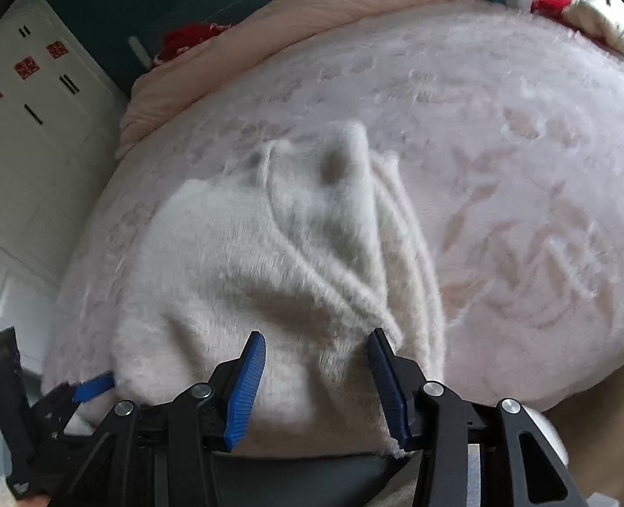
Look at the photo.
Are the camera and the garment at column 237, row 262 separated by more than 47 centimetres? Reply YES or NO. NO
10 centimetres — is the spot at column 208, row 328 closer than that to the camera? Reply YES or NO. NO
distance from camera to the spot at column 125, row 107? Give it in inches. Roughly 60.7 inches
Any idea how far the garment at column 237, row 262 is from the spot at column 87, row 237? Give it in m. Roughly 0.850 metres
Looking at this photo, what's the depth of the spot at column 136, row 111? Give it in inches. Roughly 35.4 inches
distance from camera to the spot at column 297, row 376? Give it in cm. Roughly 16.6 centimetres
